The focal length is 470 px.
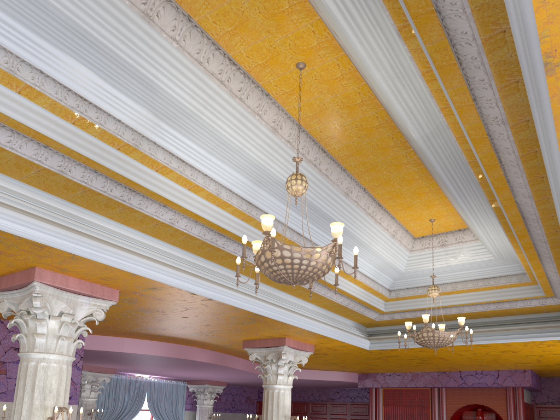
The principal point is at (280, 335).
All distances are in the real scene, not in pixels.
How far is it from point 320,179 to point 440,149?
1596 mm

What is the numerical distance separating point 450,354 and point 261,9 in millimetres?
8126

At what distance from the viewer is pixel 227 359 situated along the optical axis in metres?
11.6

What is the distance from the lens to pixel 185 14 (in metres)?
3.77

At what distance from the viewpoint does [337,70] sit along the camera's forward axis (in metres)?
4.33

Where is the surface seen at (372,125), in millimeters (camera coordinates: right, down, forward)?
(1009, -2304, 5127)

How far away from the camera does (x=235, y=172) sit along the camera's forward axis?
5.18m

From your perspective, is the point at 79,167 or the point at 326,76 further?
the point at 326,76

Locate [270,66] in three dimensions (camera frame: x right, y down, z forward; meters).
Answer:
(-0.09, -2.48, 4.32)

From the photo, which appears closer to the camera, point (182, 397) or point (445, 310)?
point (445, 310)

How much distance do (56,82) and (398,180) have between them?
4.24 m

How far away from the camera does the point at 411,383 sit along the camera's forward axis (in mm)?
14209

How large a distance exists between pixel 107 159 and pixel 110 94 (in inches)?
20.8

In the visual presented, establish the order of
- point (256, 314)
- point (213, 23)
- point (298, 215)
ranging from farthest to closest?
point (256, 314), point (298, 215), point (213, 23)

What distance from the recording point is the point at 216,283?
611 centimetres

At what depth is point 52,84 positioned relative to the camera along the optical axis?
361 cm

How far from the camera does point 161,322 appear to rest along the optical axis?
7799 mm

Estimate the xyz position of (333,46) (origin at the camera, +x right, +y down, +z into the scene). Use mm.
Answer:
(462, -2506, 4059)

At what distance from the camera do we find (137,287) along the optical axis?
566cm

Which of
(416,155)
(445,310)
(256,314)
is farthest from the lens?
(445,310)

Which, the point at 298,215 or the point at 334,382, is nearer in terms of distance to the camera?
the point at 298,215

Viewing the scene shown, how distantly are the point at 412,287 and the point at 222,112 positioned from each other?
5543mm

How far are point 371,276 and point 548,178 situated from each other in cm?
537
